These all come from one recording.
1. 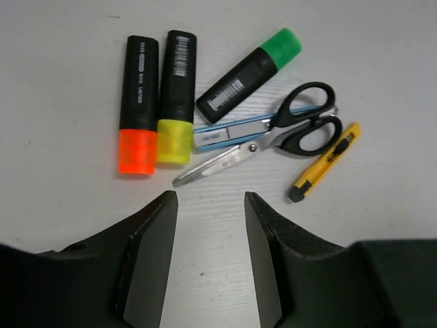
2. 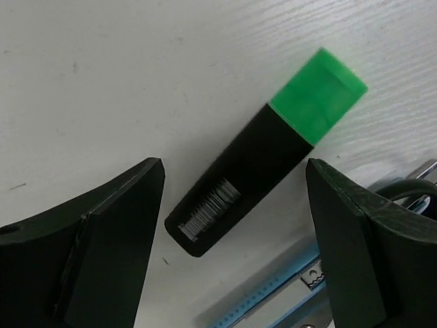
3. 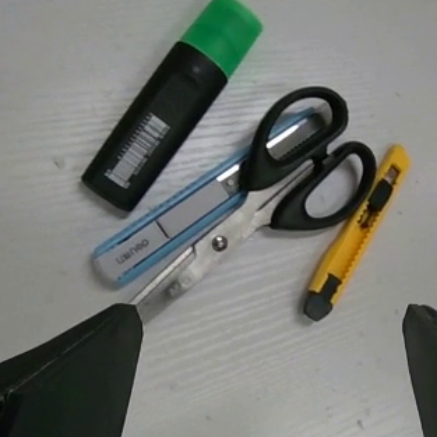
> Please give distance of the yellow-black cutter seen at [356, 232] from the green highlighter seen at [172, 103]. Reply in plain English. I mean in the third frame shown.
Roughly 0.104 meters.
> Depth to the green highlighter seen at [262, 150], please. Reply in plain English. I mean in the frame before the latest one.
0.141 meters.
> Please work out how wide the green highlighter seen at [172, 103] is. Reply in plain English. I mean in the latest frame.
Somewhere near 0.026 meters.
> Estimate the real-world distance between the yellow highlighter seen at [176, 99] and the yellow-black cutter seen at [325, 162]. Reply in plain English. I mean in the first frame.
0.144 meters
